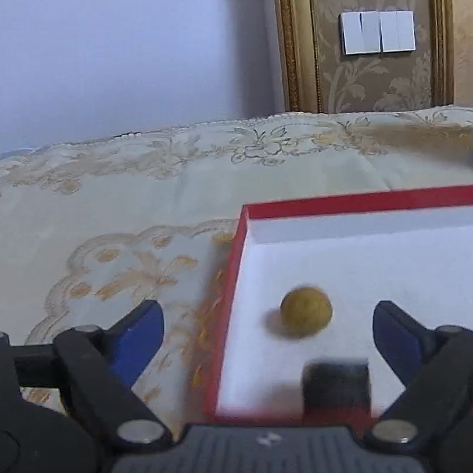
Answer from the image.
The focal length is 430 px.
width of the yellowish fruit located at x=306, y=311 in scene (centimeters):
3.0
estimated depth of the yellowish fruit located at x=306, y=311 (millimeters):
229
